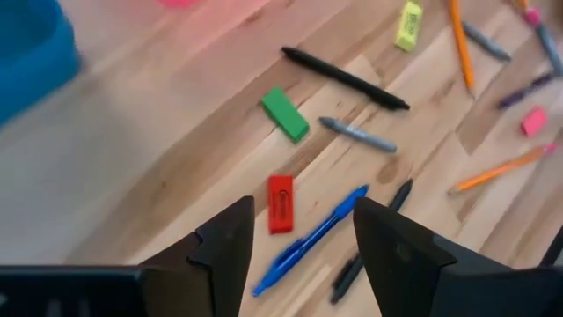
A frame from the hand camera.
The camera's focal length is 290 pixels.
Is the breadth of the red eraser smaller than 0.01 m?
Options: No | Yes
No
Work out how long the red eraser is.
Options: 0.05 m | 0.03 m | 0.02 m
0.05 m
